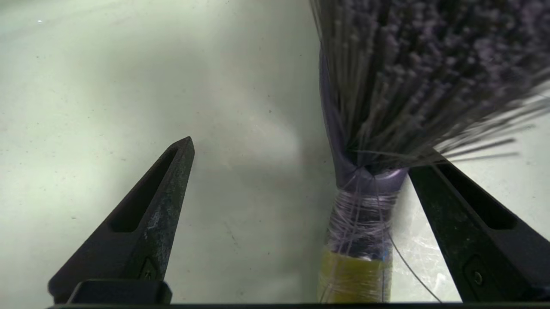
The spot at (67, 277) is 7.0 cm above the table.
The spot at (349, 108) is 2.7 cm above the table.
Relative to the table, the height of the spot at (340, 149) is 2.4 cm.
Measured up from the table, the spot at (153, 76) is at 0.0 cm.
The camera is 12.8 cm above the table.
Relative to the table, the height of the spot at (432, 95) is 3.1 cm.
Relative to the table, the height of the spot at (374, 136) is 2.8 cm.
